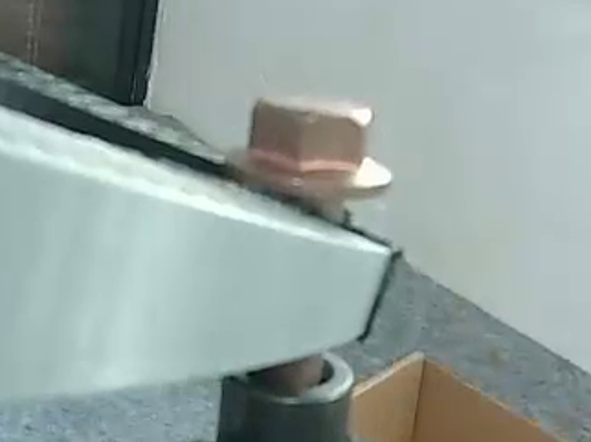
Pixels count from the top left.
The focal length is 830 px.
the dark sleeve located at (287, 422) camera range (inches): 4.1
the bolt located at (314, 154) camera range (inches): 4.0
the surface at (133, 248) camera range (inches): 2.7
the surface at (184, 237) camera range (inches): 2.9
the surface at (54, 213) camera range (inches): 2.5
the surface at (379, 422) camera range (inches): 14.1
